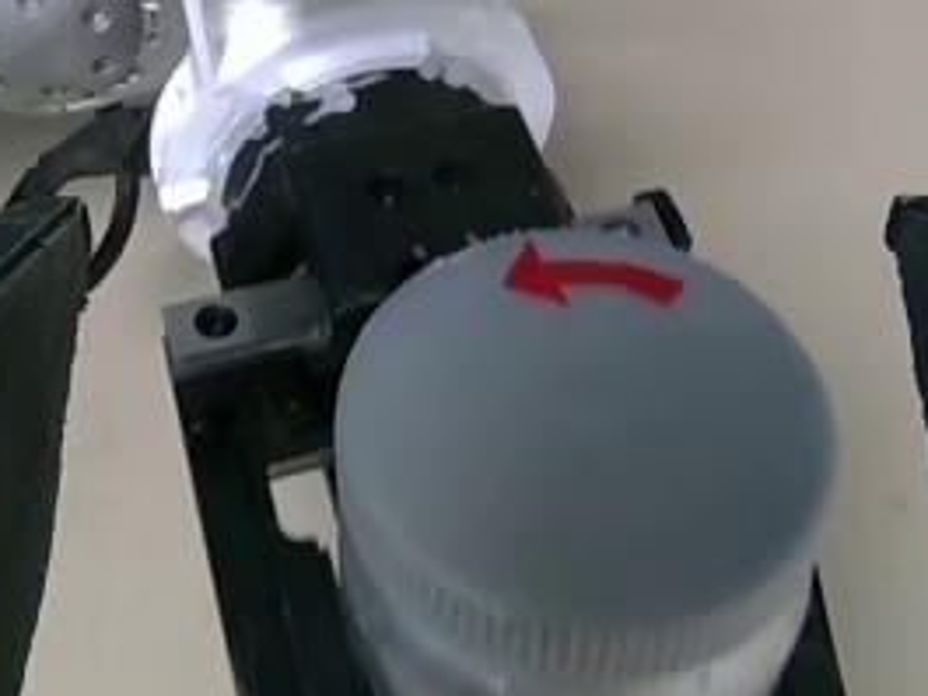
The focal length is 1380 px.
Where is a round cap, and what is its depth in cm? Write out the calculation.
Pixel: (586, 449)
Endpoints: (337, 452), (831, 452)
Span in the image = 831 - 337 = 494 px
Physical span ≈ 4.7 cm
Distance from the camera = focal length * physical span / span in the image = 1380 * 4.7 / 494 = 13.1 cm
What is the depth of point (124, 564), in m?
0.303
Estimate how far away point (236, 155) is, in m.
0.214
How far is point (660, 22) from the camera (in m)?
0.433
